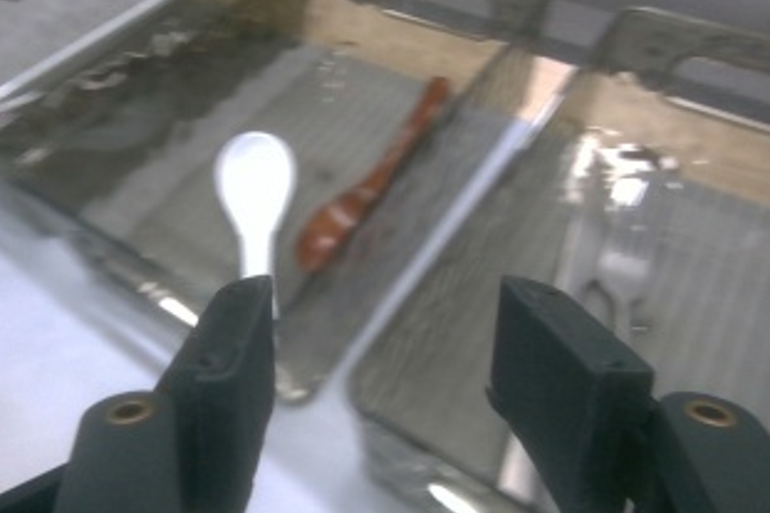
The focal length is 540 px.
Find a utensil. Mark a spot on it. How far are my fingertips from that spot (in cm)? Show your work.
Where the fingertips would meet: pixel (378, 321), depth ≈ 11.2 cm
Utensil: pixel (253, 172), depth ≈ 30.4 cm
Ahead = object depth − fingertip depth = 30.4 − 11.2 = 19.2 cm
Right of the fingertips ≈ -5.5 cm
Down from the fingertips ≈ -7.0 cm
Total distance = √(ahead² + right² + down²) = √(19.2² + (-5.5)² + (-7.0)²) = 21.2 cm
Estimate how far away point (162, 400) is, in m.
0.071
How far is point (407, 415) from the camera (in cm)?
23.6
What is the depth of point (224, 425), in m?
0.070
